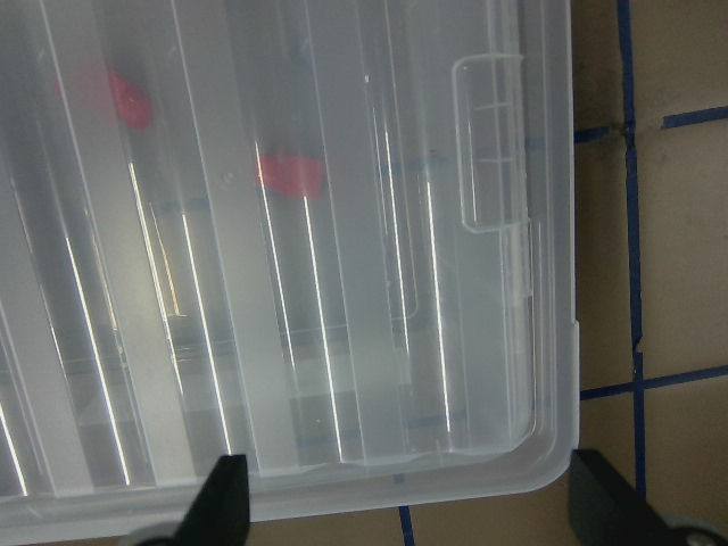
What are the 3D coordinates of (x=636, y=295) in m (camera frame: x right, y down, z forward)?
(0.237, 0.023, 0.470)

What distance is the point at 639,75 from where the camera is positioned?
424mm

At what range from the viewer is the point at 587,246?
45.7cm

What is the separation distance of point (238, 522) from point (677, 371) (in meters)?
0.479

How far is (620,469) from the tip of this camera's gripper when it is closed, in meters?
0.444

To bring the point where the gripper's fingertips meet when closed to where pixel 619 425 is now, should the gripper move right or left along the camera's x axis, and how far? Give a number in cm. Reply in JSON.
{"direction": "right", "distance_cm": 22.6}

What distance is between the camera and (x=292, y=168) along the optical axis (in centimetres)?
36.0

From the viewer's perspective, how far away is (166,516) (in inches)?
14.31

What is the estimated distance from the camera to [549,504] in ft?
1.701

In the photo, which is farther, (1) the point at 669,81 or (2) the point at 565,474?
(2) the point at 565,474

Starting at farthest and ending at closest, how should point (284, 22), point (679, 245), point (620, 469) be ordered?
point (620, 469), point (679, 245), point (284, 22)

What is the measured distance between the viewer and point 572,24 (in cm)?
41.3

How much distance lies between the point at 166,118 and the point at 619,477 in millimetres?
321

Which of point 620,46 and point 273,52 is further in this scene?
point 620,46

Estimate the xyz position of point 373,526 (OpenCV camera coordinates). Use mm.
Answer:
(3, 253, 517)

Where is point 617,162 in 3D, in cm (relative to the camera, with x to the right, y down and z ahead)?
(20.6, -9.0, 44.0)

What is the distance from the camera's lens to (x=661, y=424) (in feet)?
1.651

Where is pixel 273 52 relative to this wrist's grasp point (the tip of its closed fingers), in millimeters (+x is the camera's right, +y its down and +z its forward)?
(-74, -200, 180)

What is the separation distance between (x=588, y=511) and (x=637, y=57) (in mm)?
402

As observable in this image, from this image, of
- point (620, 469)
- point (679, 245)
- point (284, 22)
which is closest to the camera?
point (284, 22)

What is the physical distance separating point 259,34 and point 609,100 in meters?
0.281

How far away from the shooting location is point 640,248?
1.507 ft

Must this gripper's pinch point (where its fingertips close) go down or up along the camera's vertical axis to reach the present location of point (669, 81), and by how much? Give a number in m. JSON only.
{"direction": "up", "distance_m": 0.213}

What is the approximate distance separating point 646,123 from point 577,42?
0.089 meters

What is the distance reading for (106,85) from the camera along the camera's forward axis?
0.339m

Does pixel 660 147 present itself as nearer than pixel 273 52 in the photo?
No

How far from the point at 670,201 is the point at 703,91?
0.302 ft
